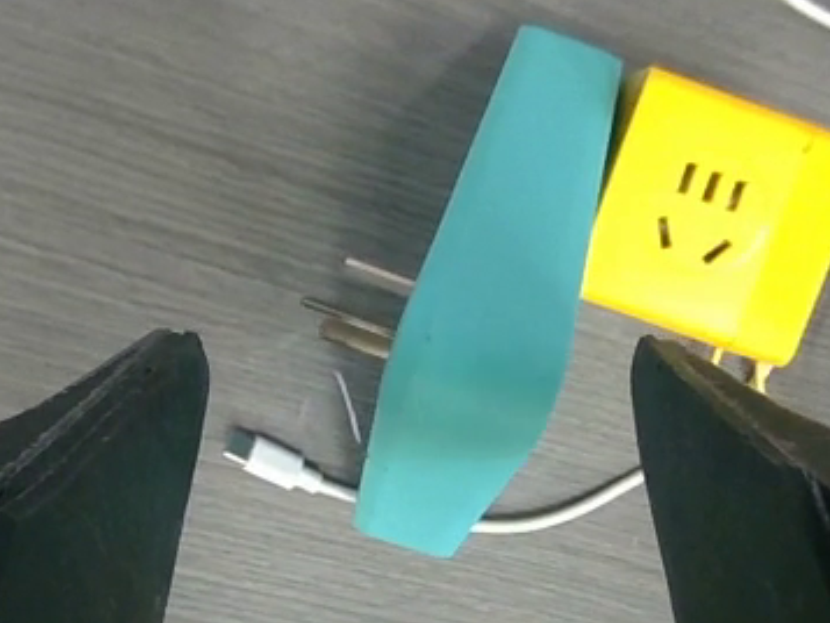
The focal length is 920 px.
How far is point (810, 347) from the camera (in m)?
0.302
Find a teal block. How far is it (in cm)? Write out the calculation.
Location: (477, 361)
Edges: (422, 270), (574, 321)
Apparent span = √((574 - 422)² + (321 - 270)²) = 160 px
Actual span ≈ 3.3 cm
Distance from the camera = focal length × actual span / apparent span = 920 × 3.3 / 160 = 19.0 cm
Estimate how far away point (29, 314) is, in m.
0.256
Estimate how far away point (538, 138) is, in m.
0.214
